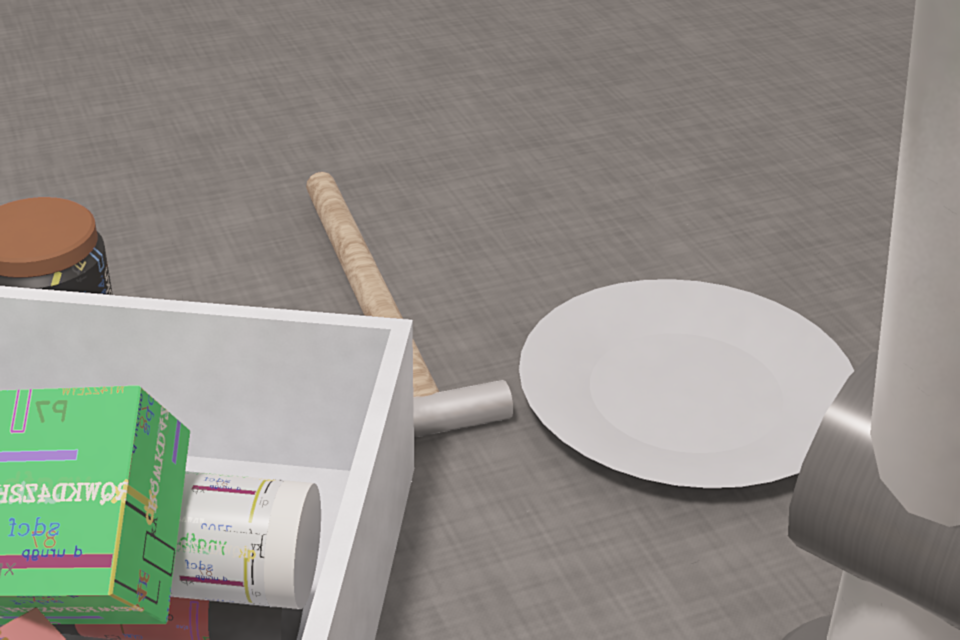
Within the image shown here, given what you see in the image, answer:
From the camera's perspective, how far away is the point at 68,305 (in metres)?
0.848

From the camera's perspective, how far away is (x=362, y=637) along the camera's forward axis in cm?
74.1

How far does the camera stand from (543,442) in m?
0.932

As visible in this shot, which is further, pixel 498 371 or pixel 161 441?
pixel 498 371

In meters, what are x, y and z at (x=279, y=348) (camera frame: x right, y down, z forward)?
(-0.123, 0.018, 0.849)

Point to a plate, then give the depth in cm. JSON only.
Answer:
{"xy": [683, 381], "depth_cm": 98.3}

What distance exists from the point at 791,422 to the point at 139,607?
486 mm

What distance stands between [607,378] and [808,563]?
208 millimetres

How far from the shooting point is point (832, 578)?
834mm

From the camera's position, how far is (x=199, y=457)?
909mm

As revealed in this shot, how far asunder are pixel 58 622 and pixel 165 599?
0.182ft

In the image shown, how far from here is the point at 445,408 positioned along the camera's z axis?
0.923 m

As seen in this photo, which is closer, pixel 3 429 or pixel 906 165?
pixel 906 165

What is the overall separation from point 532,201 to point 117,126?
40.5 cm

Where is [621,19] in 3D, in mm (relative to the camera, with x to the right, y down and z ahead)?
(155, -330, 1516)

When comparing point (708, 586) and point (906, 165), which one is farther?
point (708, 586)

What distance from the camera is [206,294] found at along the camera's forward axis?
106.8 cm

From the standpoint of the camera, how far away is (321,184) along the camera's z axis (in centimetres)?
115.9
